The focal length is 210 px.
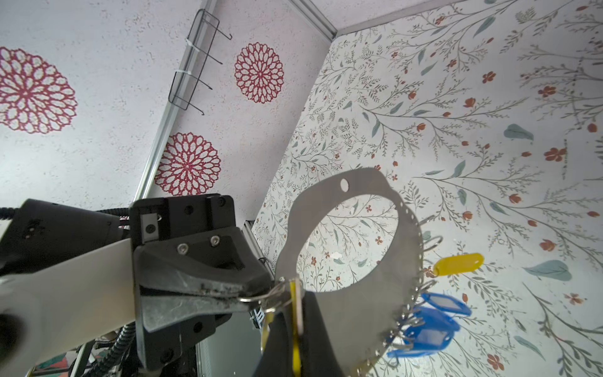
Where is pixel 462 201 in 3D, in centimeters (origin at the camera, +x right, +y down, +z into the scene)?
(23.8, 2.5, 30.8)

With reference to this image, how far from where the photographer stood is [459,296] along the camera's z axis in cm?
28.2

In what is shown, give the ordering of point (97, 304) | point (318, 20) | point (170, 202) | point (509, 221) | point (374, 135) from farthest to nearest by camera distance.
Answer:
1. point (318, 20)
2. point (374, 135)
3. point (509, 221)
4. point (170, 202)
5. point (97, 304)

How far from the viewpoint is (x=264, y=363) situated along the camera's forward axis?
59 millimetres

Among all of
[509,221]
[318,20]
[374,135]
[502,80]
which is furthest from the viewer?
[318,20]

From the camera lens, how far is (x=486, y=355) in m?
0.249

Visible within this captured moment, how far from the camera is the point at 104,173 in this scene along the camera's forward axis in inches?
23.57

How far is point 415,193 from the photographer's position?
363 millimetres

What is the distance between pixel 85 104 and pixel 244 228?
575 mm

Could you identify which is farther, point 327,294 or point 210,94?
point 210,94

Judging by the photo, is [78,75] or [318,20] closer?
[78,75]

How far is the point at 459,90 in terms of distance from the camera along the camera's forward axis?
0.352 metres

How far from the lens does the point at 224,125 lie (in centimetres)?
70.3

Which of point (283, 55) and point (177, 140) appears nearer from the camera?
point (177, 140)

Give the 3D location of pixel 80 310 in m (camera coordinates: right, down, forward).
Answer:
(-0.116, 0.063, 0.111)

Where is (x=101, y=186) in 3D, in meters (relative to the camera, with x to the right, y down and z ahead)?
(-0.569, 0.007, 0.605)

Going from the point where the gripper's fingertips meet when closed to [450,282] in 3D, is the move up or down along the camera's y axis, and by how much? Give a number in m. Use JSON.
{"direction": "down", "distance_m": 0.079}

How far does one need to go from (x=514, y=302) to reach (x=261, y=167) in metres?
0.719

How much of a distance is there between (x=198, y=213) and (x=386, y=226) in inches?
13.02

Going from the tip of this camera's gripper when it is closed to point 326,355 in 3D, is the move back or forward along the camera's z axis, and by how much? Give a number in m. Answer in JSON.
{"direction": "back", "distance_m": 0.033}

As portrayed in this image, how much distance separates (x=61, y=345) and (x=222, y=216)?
102mm

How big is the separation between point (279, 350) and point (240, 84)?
737 mm

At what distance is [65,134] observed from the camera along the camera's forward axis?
1.752 ft

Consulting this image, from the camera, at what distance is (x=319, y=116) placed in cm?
65.5

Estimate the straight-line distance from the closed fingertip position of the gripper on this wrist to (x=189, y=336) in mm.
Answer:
105

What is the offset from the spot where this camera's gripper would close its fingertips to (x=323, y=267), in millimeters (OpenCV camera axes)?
(54, 129, 387)

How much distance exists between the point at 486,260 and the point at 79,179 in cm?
90.5
